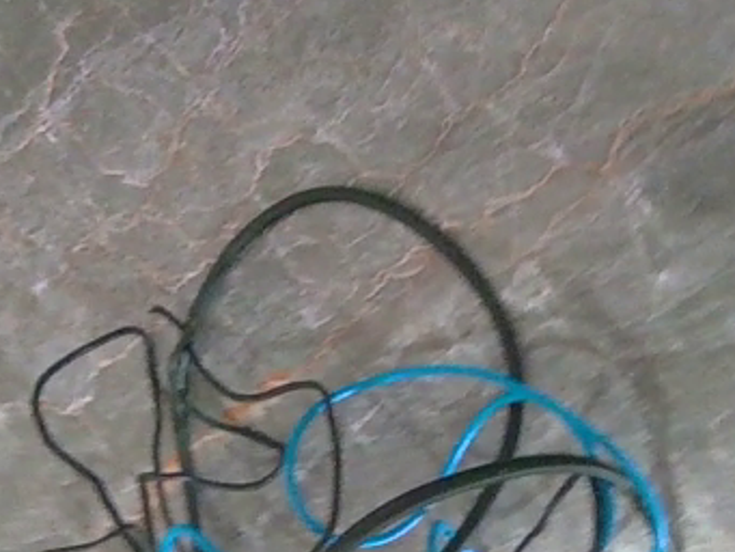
Operator: Camera-to-surface at column 496, row 365 range?
a. 27 centimeters b. 17 centimeters
Robot: b. 17 centimeters
Operator: Tell me the distance from the camera to the surface at column 248, row 270.
a. 36 centimeters b. 19 centimeters c. 67 centimeters
Robot: b. 19 centimeters
Operator: Depth of the surface at column 445, row 537 from the viewer?
a. 18 centimeters b. 12 centimeters
Robot: a. 18 centimeters
